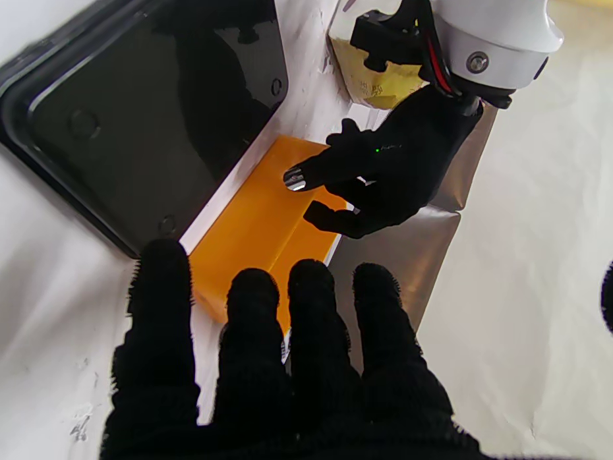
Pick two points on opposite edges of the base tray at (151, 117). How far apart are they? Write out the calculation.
Physical span ≈ 10.9 cm
Edge pixels: (77, 14), (240, 159)
Apparent span = √((240 − 77)² + (159 − 14)²) = 218 px
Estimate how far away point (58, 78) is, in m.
0.120
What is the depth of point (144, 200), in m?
0.171
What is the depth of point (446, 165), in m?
0.265
